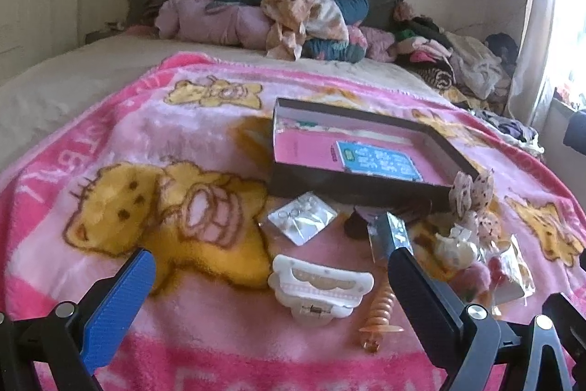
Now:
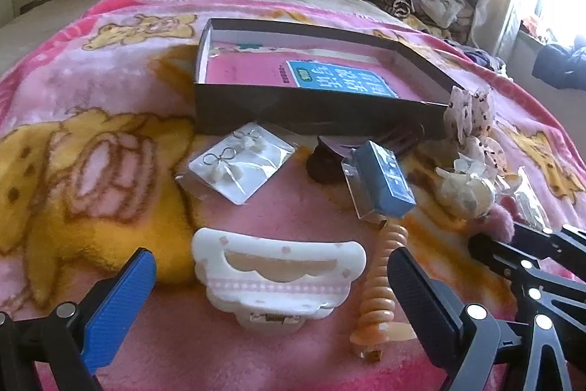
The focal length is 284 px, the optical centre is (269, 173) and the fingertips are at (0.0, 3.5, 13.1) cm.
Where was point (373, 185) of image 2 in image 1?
[385, 242]
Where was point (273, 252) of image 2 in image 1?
[319, 272]
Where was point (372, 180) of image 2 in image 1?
[385, 238]
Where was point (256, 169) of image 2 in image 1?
[312, 224]
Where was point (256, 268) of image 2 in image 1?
[308, 280]
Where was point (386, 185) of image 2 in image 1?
[393, 242]
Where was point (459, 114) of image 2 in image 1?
[458, 194]
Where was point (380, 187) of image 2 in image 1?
[389, 244]
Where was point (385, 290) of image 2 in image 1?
[385, 306]
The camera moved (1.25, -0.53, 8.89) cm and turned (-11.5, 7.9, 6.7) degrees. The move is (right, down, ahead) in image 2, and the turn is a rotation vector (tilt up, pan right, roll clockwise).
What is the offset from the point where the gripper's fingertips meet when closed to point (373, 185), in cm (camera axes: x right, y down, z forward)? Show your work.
Same point in image 1: (385, 242)
Lens distortion: too large to triangulate
Estimated depth ≈ 14.6 cm
Right of the camera ≈ 5.7 cm
Down from the camera ≈ 0.6 cm
From the fingertips = (right, down, depth) − fingertips = (5.7, 0.6, 14.6) − (0.0, 3.5, 13.1) = (5.7, -2.9, 1.5) cm
If I closed now, would that point be between the fingertips? no
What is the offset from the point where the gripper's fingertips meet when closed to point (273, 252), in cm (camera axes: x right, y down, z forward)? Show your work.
Same point in image 1: (319, 272)
Lens distortion: too large to triangulate
Estimated depth ≈ 11.4 cm
Right of the camera = (x − centre x) × depth ÷ focal length = (273 − 269) × 11.4 ÷ 284 = 0.2 cm
Down from the camera = (y − centre y) × depth ÷ focal length = (252 − 173) × 11.4 ÷ 284 = 3.2 cm
From the fingertips = (right, down, depth) − fingertips = (0.2, 3.2, 11.4) − (0.0, 3.5, 13.1) = (0.2, -0.3, -1.7) cm
If I closed now, would that point be between the fingertips? yes
